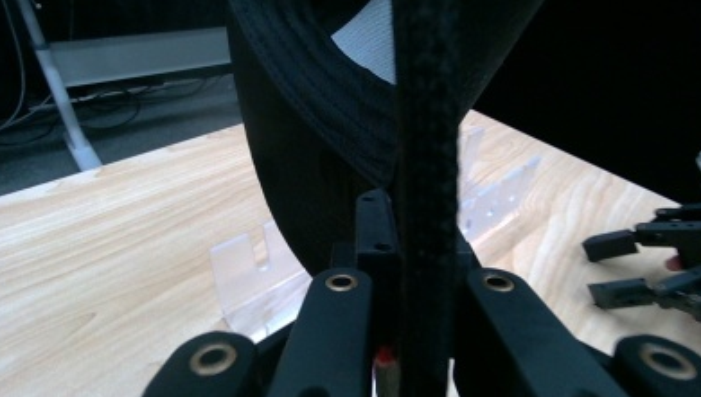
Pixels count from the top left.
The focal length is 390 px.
Between pixel column 45, row 18 and pixel column 209, row 153, which is further from where the shot was taken?
Options: pixel column 45, row 18 | pixel column 209, row 153
pixel column 45, row 18
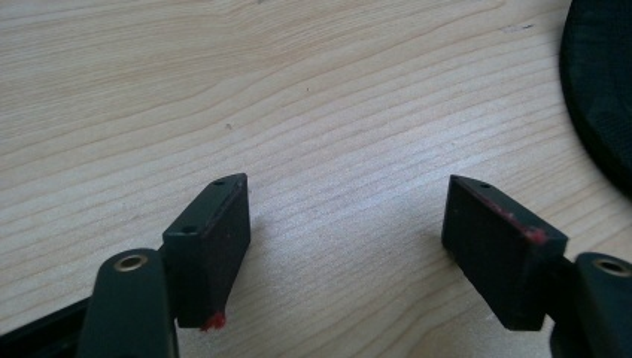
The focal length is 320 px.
Between pixel column 585, row 136 and pixel column 64, row 282, which is further from where the shot was taken?
Options: pixel column 64, row 282 | pixel column 585, row 136
pixel column 585, row 136
